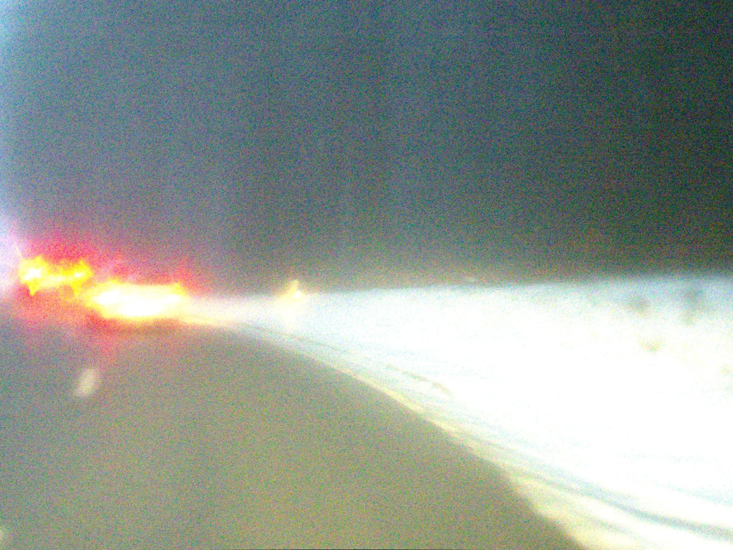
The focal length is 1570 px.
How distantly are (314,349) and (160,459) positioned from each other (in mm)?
12663

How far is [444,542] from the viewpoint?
8.02 m

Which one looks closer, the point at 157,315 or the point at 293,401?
the point at 293,401

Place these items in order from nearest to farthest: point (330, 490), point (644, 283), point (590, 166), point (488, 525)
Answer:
point (488, 525) → point (330, 490) → point (644, 283) → point (590, 166)

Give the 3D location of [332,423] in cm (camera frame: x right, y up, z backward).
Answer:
(-30, -133, -1411)

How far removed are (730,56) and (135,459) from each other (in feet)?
49.6

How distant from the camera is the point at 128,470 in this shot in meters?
10.6

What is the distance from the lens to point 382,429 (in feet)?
44.1

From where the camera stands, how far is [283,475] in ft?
34.4

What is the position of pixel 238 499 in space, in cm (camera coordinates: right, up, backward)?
(-76, -133, -935)

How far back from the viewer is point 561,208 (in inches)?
1138

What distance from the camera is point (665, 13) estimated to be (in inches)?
916

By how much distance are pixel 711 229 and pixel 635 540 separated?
13.4 meters

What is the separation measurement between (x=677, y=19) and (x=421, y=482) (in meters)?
14.7

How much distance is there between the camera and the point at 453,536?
826 centimetres

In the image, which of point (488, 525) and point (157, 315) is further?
point (157, 315)

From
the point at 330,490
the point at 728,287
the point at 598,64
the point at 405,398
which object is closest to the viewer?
the point at 330,490

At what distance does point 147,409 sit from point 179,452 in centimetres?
298

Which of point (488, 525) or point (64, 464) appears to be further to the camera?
point (64, 464)

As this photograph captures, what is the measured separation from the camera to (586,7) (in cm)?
2578

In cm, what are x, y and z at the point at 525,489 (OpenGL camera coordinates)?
(100, -134, -989)

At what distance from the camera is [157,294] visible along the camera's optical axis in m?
29.4

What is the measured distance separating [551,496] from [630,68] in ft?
49.5
